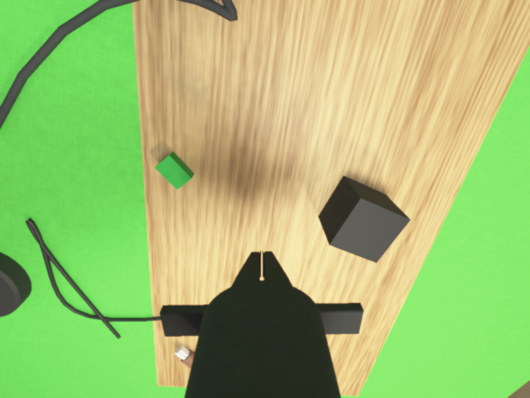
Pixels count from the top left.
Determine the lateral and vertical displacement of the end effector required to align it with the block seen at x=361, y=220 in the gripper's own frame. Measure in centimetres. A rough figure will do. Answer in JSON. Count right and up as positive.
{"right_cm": 8, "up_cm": 0}
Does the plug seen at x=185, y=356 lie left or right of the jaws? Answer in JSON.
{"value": "left"}
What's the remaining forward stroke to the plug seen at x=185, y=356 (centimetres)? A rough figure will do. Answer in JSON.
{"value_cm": 9}
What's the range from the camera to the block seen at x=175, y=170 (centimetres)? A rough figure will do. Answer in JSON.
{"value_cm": 25}
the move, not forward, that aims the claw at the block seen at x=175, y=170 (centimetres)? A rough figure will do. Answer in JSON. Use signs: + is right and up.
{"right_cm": -8, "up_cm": 3}
